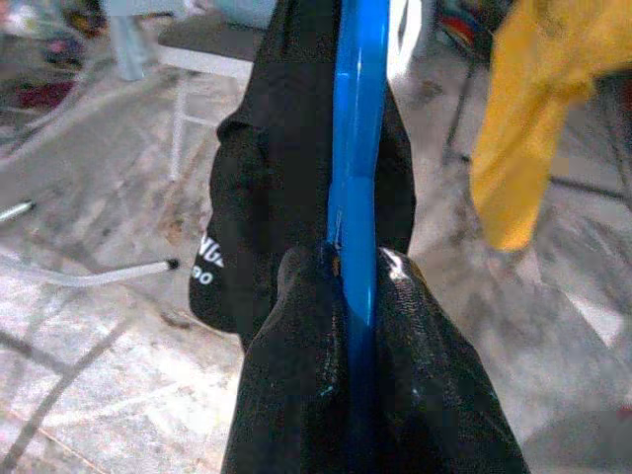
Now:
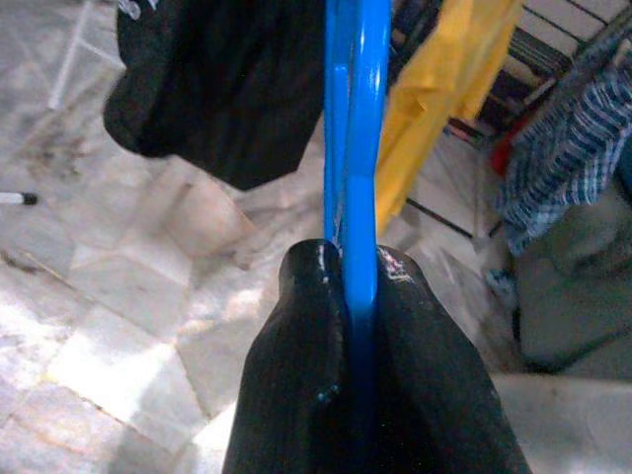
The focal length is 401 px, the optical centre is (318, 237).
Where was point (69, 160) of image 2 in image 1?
[195, 221]
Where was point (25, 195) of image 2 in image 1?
[168, 261]
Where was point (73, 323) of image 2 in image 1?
[229, 369]
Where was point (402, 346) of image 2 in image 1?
on the gripper
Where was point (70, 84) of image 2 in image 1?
[183, 154]
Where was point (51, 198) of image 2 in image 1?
[188, 259]
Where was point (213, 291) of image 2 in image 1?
hidden
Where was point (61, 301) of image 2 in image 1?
[216, 350]
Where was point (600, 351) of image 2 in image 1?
out of view
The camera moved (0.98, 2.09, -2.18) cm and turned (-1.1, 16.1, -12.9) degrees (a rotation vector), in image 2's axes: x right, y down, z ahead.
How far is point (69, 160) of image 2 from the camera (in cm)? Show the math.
Same point in image 1: (195, 221)
Lens distortion: small
Without the rotation = (195, 221) rotated by (1.1, -16.1, 12.9) degrees = (66, 166)
Disparity in y = 166 − 160 = 6 px, too small to triangulate
Depth ≈ 97.3 cm
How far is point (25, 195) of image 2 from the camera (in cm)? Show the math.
Same point in image 1: (168, 261)
Lens distortion: small
Without the rotation = (168, 261) rotated by (1.1, -16.1, 12.9) degrees = (20, 203)
Disparity in y = 203 − 195 = 8 px, too small to triangulate
Depth ≈ 85.0 cm
